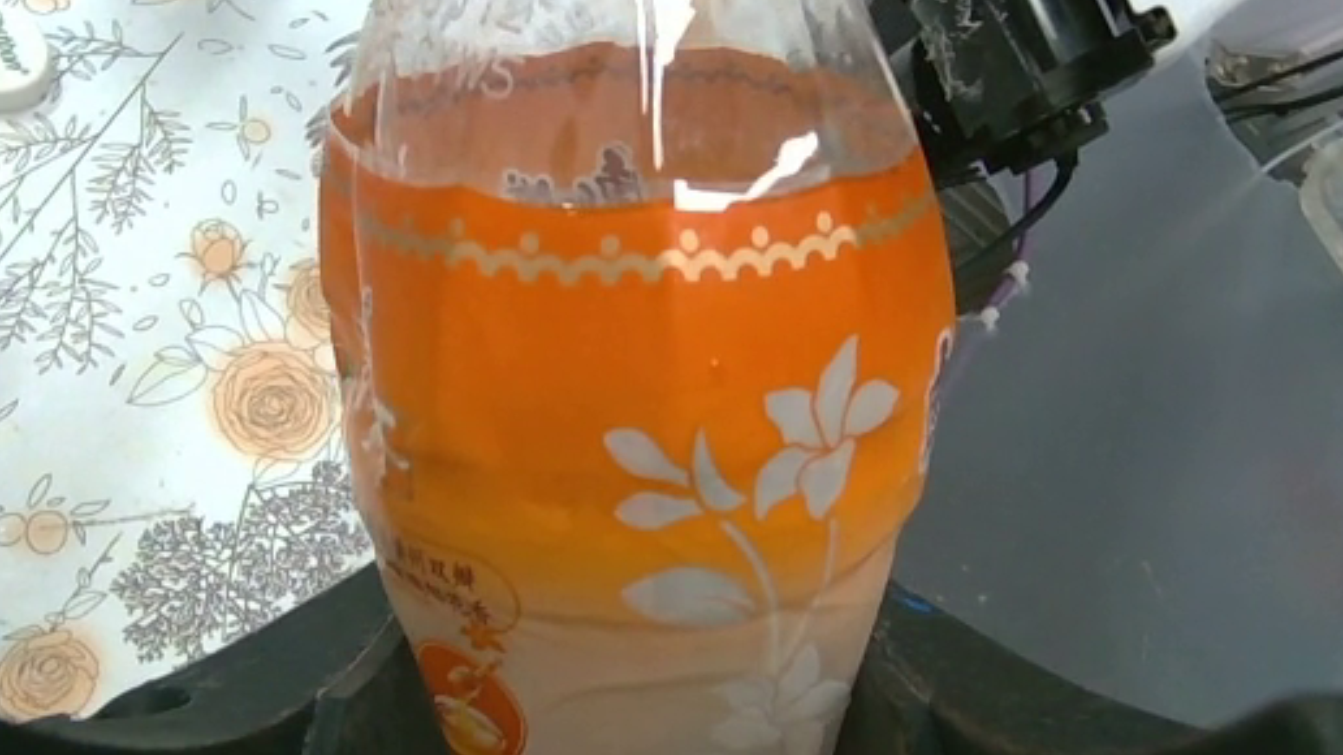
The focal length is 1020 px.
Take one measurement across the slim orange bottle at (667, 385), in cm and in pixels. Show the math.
Actual span ~ 4.5 cm
Edge pixels: (347, 385), (933, 385)
Apparent span = 933 - 347 = 586 px
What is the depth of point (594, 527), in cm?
7.1
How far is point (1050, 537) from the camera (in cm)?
50.2
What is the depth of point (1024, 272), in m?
0.528
